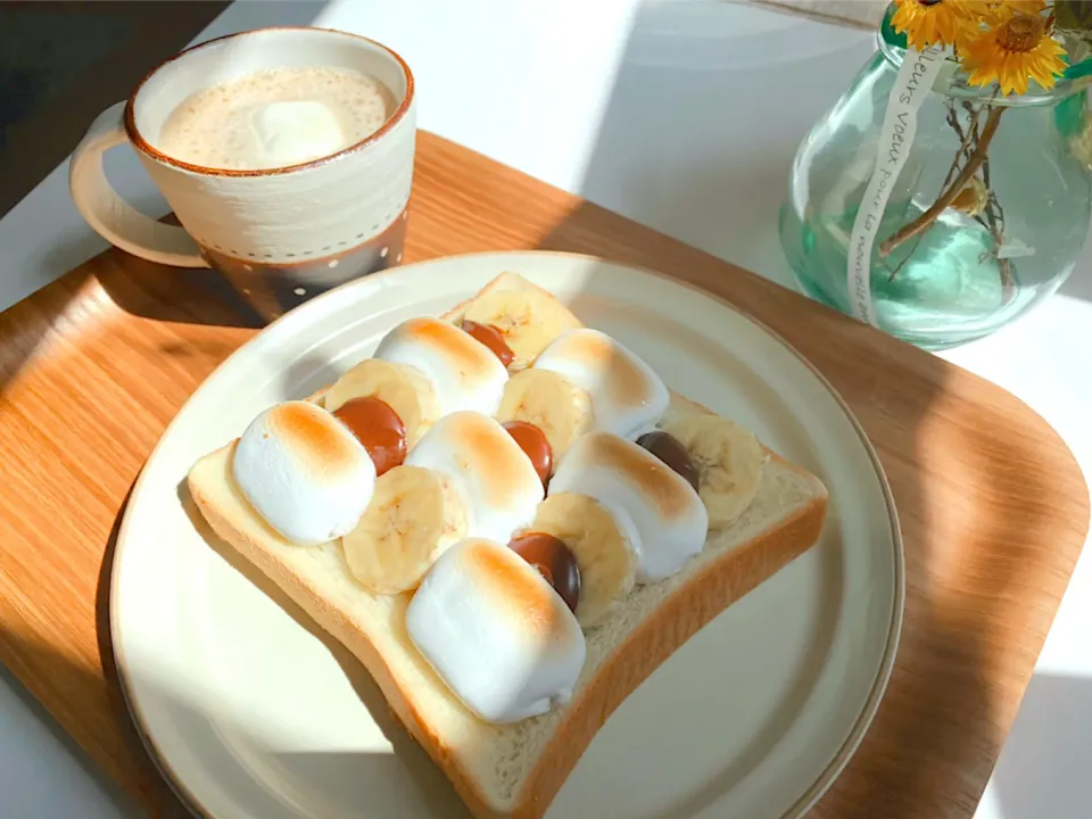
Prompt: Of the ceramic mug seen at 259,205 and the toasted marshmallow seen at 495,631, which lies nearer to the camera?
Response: the toasted marshmallow

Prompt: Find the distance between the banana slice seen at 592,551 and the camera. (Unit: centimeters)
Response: 32.4 centimeters

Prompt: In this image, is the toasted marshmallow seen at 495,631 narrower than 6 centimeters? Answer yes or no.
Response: yes

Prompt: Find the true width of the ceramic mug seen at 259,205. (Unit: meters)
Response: 0.096 meters

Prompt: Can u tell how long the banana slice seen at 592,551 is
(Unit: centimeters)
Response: 3.0 centimeters

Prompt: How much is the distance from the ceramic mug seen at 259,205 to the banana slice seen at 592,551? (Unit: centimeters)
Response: 13.1 centimeters

